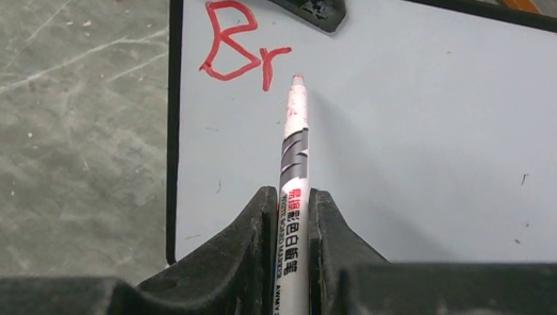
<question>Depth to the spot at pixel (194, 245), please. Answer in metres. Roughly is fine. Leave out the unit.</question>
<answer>0.29</answer>
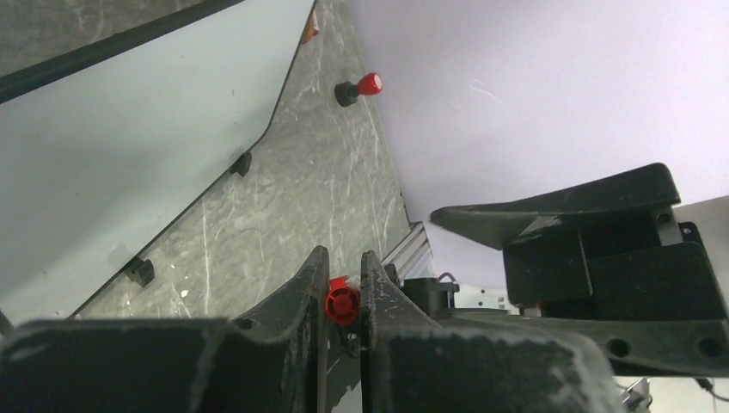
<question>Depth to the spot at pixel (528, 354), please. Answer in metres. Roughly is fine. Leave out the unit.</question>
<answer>0.03</answer>
